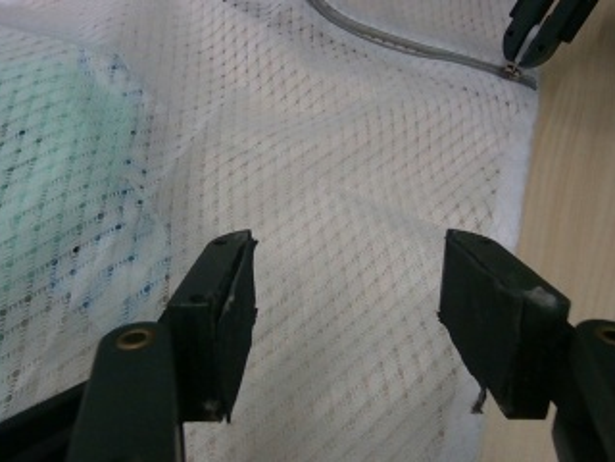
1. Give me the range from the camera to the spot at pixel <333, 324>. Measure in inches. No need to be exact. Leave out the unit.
6
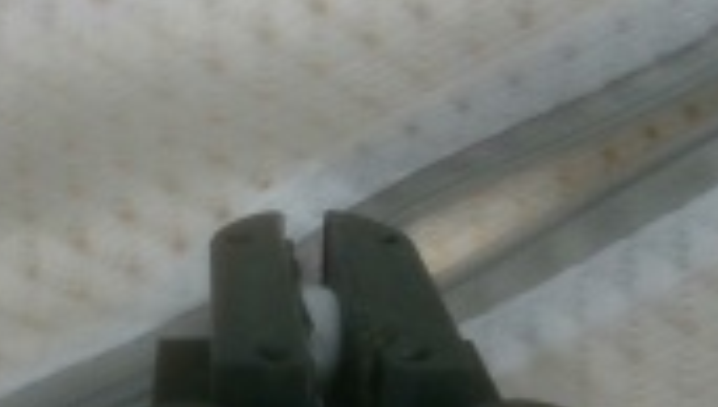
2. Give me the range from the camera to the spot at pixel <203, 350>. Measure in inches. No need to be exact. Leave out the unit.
3
